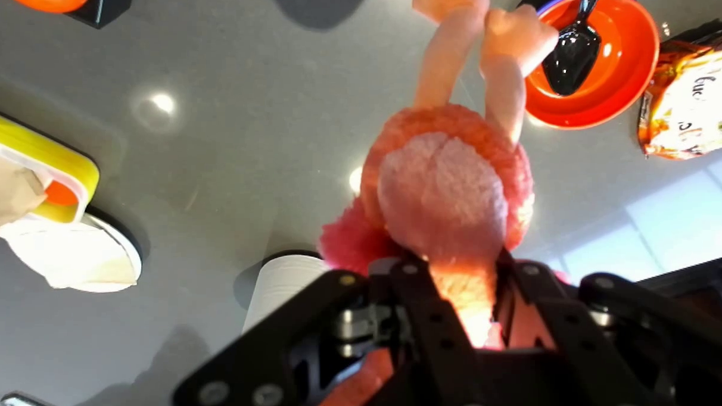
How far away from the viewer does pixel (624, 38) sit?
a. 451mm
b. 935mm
a
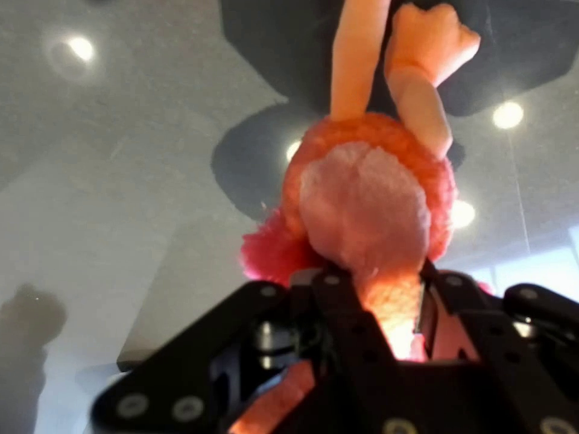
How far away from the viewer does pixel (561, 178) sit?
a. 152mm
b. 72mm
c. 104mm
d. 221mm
d
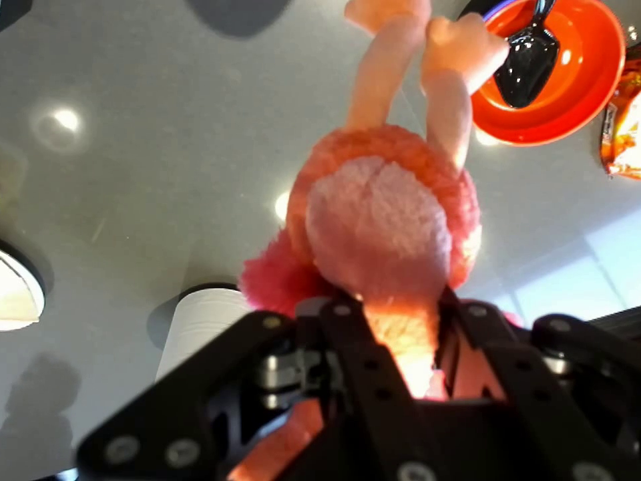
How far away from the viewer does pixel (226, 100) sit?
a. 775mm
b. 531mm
b
